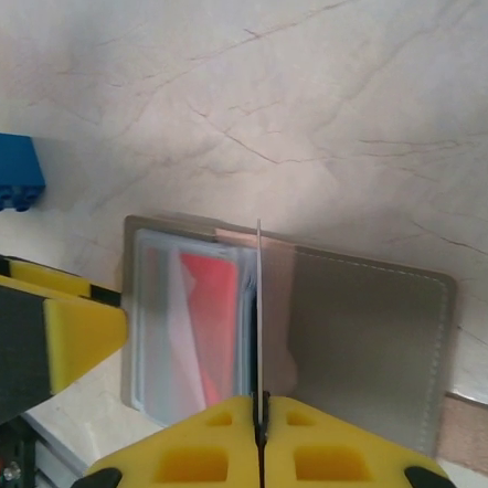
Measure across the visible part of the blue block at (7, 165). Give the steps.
True size ≈ 4.7 cm
Edge pixels: (7, 134), (7, 207)
Size in pixels = 207 - 134 = 73 px
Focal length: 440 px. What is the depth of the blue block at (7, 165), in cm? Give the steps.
Distance = focal length · true size / size in pixels = 440 · 4.7 / 73 = 28.3 cm
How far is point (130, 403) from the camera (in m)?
0.24
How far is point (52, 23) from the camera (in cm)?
26.1
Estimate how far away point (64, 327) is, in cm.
16.0
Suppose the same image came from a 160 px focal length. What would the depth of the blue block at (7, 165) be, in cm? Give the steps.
Distance = focal length · true size / size in pixels = 160 · 4.7 / 73 = 10.3 cm
